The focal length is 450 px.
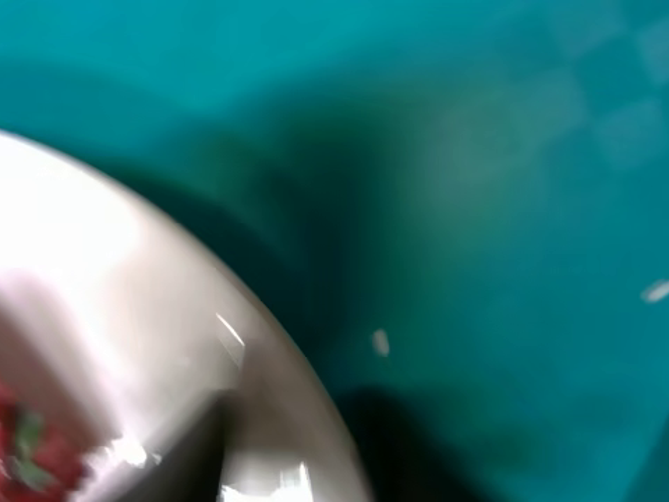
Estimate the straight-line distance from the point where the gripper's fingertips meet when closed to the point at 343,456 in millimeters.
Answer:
14

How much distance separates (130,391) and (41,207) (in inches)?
1.76

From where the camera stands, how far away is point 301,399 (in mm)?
96

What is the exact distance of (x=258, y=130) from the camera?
9.1 centimetres

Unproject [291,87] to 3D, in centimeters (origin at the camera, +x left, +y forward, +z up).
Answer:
(0.9, 9.0, 3.3)

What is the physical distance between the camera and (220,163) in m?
0.09

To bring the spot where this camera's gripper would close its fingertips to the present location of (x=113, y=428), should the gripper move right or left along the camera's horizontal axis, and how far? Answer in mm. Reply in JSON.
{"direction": "left", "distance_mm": 43}

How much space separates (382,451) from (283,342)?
3.0 centimetres

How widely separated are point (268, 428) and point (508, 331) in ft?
0.18

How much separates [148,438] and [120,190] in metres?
0.06

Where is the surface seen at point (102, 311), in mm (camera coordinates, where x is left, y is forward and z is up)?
(51, 95, -13)

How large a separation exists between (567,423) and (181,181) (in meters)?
0.10

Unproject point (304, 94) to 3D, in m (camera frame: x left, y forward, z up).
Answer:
(0.006, 0.090, 0.031)

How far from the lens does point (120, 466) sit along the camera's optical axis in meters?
0.10

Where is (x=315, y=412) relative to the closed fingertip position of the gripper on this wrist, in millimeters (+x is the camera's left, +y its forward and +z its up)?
(-3, 2, 0)

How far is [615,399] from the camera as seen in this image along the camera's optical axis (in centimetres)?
9.7

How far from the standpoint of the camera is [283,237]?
0.09 m

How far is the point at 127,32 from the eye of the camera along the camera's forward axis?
0.09m

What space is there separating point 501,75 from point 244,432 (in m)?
0.09

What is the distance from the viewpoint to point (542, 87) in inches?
3.54

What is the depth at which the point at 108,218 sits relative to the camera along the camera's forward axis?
0.09 meters
